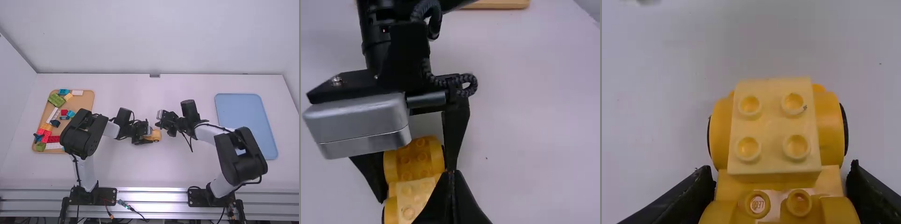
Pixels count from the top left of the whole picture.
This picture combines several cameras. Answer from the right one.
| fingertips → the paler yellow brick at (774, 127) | 1.2in |
